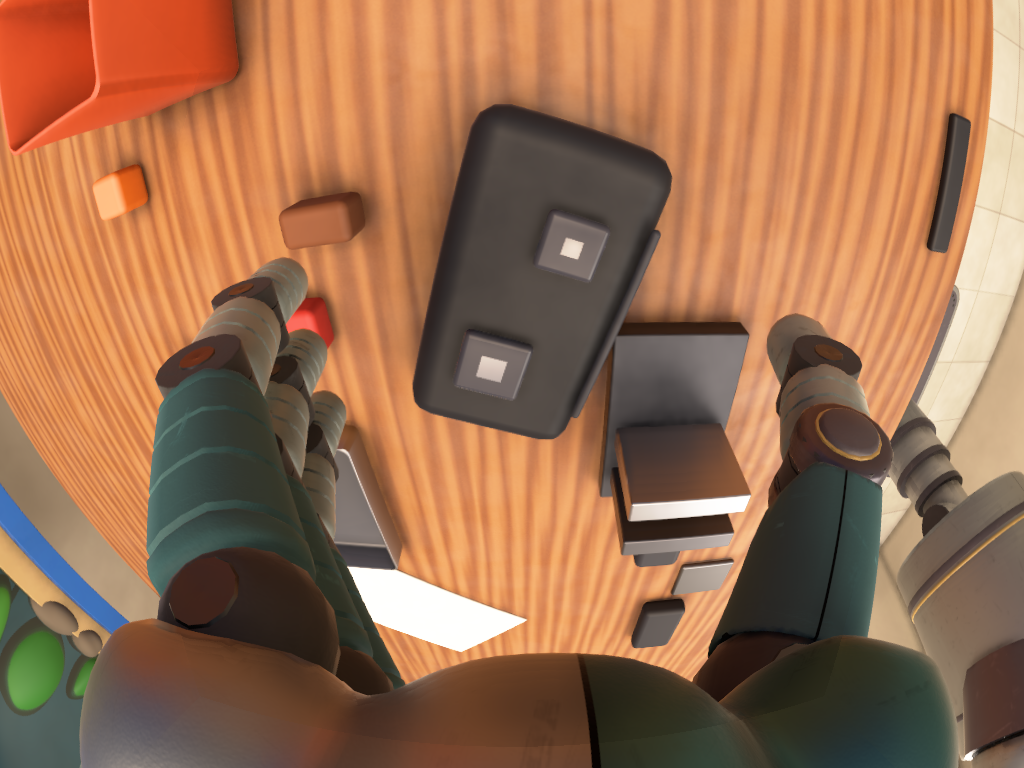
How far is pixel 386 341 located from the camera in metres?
0.344

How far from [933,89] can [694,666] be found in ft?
3.150

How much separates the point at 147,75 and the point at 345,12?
0.125m

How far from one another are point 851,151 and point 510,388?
30.0 centimetres

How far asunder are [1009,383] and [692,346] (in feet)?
6.503

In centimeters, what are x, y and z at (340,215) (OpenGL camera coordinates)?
(-10.3, 10.1, -25.2)

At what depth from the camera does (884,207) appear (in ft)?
0.833

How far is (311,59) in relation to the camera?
22.2cm

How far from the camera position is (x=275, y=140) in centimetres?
25.3

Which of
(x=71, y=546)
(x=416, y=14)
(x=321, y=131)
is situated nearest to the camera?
(x=416, y=14)

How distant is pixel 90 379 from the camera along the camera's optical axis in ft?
1.248

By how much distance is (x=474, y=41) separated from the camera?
0.720ft

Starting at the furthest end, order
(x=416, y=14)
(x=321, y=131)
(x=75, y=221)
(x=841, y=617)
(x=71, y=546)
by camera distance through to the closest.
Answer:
1. (x=71, y=546)
2. (x=75, y=221)
3. (x=321, y=131)
4. (x=416, y=14)
5. (x=841, y=617)

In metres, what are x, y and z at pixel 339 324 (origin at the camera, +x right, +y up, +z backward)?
(-0.132, 0.046, -0.336)

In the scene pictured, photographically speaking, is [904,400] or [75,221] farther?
[904,400]

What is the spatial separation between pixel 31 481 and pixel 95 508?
3.850 feet

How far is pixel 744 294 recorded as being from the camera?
1.010ft

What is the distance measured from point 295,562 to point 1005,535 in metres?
0.906

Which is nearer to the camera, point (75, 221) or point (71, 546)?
point (75, 221)

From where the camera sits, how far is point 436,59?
0.742ft

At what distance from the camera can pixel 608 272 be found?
0.849 feet

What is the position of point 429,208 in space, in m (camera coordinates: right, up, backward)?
(-0.054, 0.114, -0.283)

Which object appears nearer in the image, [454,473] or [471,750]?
[471,750]
